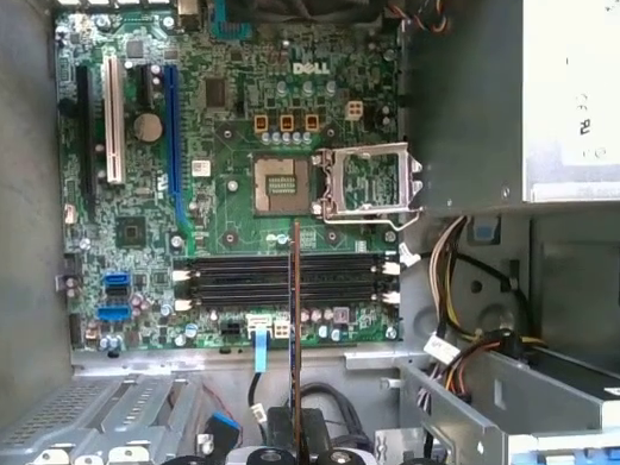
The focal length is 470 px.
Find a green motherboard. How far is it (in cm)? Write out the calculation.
Pixel: (179, 249)
Opposite edges: (227, 37), (227, 347)
Size in the image = 347 − 37 = 310 px
True size ≈ 22.6 cm
Depth = focal length × true size / size in the image = 470 × 22.6 / 310 = 34.3 cm
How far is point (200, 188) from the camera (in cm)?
34.3
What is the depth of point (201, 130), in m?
0.340
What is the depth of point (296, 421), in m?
0.153
